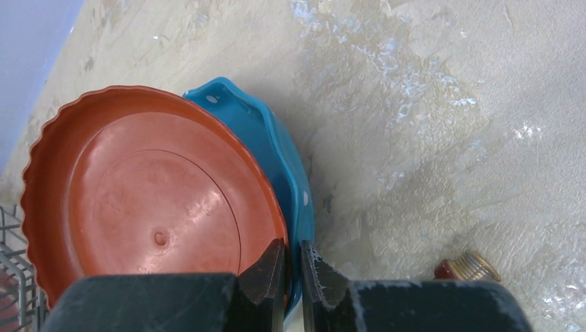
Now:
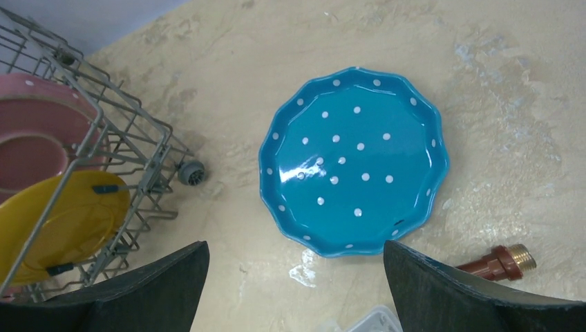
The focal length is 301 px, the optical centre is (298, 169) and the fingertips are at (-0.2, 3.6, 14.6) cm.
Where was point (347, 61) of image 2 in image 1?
[195, 84]
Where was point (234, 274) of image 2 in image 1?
out of view
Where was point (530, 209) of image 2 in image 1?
[466, 189]
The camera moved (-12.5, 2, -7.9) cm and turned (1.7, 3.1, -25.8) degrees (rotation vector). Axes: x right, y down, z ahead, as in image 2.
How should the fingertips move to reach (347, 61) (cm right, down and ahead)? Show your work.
Match in image 1: (195, 84)
Lens distortion: small
Corrected for the turn = (195, 84) rotated by (-1.7, -3.1, 25.8) degrees = (224, 52)
Disparity in x = 224 - 347 = -123 px
Pixels from centre = 224 - 298 = -74 px
Depth = (focal length · move right - pixels from centre · move ahead) / disparity = (301 · (-12.5) - (-74) · (-7.9)) / (-123) = (-3762.5 - 584.6) / (-123) = -4347.1 / (-123) = 35.3 cm
Right of the camera ≈ 5.9 cm
Down from the camera ≈ -12.7 cm
From the fingertips = (right, down, depth) - fingertips = (5.9, -12.7, 35.3) - (-0.2, 3.6, 14.6) = (6.1, -16.3, 20.7) cm
Is that point where the fingertips would close? no
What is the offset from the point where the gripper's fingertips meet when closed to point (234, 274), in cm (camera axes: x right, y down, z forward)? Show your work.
Match in image 1: out of view, so can't triangulate
Depth by eye ≈ 35.8 cm
Right of the camera = (x - centre x) · depth / focal length = (234 - 298) · 35.8 / 301 = -7.6 cm
Down from the camera = (y - centre y) · depth / focal length = (274 - 169) · 35.8 / 301 = 12.5 cm
From the fingertips = (right, down, depth) - fingertips = (-7.6, 12.5, 35.8) - (-0.2, 3.6, 14.6) = (-7.4, 8.9, 21.2) cm
Is that point where the fingertips would close? no
